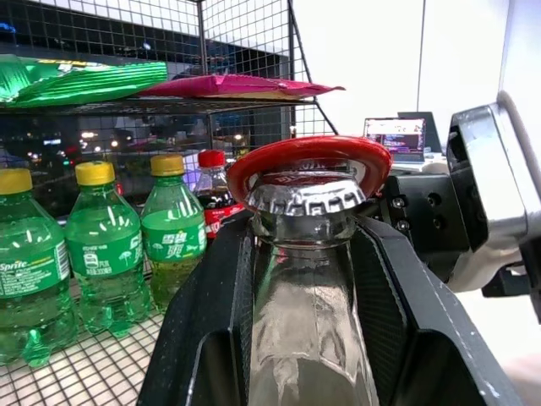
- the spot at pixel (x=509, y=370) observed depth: 21.0 cm
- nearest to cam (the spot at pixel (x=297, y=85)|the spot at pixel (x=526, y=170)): the spot at pixel (x=526, y=170)
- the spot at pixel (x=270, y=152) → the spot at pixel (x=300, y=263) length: 2.8 cm
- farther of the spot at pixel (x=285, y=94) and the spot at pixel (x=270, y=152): the spot at pixel (x=285, y=94)
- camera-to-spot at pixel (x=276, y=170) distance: 8.4 cm
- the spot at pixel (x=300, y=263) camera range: 8.4 cm
